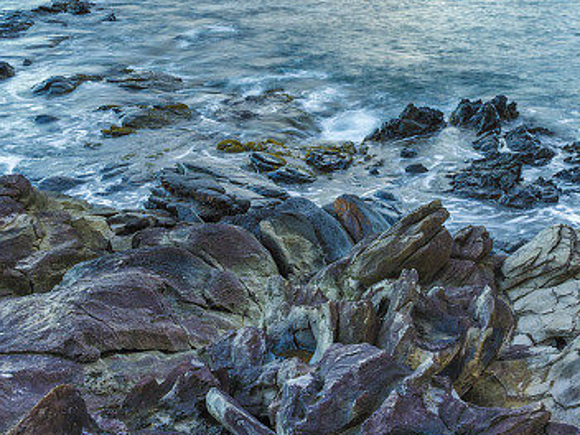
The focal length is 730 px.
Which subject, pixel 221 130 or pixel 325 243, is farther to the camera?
pixel 221 130

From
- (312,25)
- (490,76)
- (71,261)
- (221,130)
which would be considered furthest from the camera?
(312,25)

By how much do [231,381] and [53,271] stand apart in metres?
7.01

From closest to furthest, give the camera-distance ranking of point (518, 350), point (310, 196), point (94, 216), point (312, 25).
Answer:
point (518, 350) < point (94, 216) < point (310, 196) < point (312, 25)

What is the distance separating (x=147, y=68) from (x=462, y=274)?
94.7 ft

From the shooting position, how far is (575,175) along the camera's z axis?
2337 cm

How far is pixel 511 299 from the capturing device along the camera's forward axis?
12.3 metres

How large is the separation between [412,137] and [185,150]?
868cm

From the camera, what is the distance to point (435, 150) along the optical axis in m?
26.5

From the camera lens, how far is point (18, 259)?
47.8ft

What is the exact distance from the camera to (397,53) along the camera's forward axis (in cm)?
4102

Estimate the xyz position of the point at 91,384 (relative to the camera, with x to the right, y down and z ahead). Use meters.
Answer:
(-2.59, 2.19, 9.71)

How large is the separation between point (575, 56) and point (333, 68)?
562 inches

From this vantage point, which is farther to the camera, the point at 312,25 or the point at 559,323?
the point at 312,25

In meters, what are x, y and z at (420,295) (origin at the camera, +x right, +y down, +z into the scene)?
(1.84, 1.09, 10.02)

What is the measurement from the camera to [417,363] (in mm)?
8196

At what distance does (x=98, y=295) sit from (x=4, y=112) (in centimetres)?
2190

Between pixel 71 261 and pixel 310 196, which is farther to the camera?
pixel 310 196

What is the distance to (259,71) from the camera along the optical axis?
123 ft

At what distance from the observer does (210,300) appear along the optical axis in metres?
13.0

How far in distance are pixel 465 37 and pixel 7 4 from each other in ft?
114

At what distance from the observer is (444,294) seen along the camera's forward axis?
10360mm

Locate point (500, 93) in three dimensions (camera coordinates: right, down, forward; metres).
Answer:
(9.91, -5.85, 33.51)
